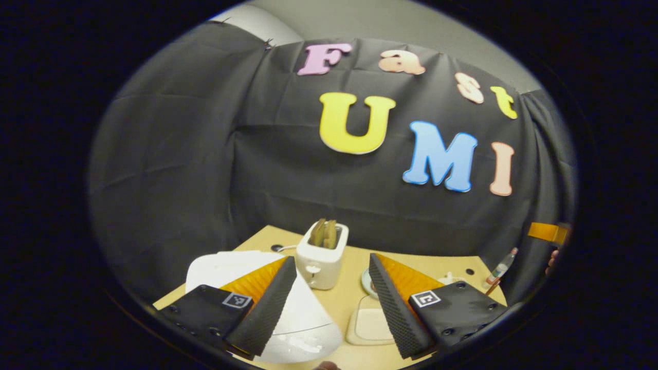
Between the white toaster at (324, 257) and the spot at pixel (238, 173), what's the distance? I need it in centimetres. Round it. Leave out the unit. 80
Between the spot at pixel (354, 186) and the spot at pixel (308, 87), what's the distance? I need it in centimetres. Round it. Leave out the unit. 66
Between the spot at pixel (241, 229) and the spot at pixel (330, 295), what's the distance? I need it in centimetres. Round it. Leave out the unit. 84
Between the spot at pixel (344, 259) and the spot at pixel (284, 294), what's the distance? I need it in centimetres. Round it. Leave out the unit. 66
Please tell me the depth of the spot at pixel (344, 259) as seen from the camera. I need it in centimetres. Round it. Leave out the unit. 68
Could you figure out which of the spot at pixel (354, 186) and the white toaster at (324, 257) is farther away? spot at pixel (354, 186)
